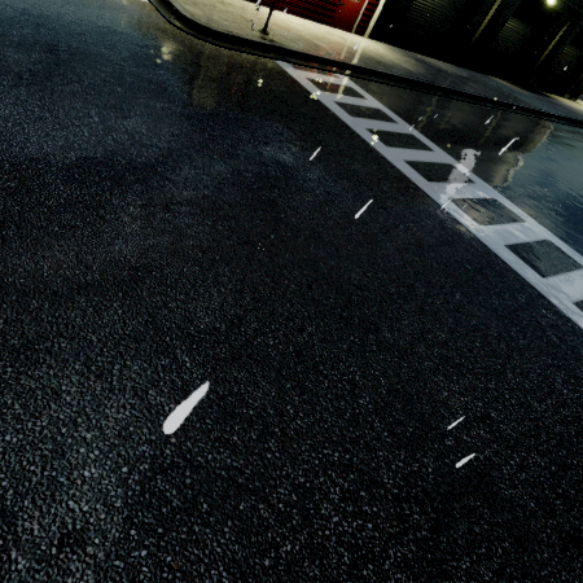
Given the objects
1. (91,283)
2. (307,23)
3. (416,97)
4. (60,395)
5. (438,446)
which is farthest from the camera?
(307,23)

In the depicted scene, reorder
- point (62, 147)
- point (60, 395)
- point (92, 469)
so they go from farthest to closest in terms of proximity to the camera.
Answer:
1. point (62, 147)
2. point (60, 395)
3. point (92, 469)

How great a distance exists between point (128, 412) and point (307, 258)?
2.89 m

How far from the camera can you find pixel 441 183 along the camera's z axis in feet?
29.7

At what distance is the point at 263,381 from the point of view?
3695 mm

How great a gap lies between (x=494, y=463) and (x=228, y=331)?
271cm

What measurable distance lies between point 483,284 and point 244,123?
486 cm

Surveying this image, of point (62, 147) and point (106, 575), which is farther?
point (62, 147)

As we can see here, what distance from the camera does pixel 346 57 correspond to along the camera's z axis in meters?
14.0

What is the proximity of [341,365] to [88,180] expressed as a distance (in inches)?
138

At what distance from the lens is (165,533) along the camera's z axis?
8.69ft

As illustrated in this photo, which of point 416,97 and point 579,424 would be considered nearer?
point 579,424

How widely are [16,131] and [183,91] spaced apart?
11.7ft

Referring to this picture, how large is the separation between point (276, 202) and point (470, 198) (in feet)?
17.1

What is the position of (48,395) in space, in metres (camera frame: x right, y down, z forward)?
(-1.71, 0.72, 2.86)

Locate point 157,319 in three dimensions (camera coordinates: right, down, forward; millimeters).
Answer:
(-1209, 240, 3663)

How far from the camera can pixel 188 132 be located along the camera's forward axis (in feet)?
20.7

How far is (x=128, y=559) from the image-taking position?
8.16 ft

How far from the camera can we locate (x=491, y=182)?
10522mm

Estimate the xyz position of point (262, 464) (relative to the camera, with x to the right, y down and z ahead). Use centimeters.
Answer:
(-23, 126, 320)

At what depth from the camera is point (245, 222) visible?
206 inches

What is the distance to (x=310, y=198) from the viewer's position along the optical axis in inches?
249

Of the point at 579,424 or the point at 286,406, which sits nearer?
the point at 286,406
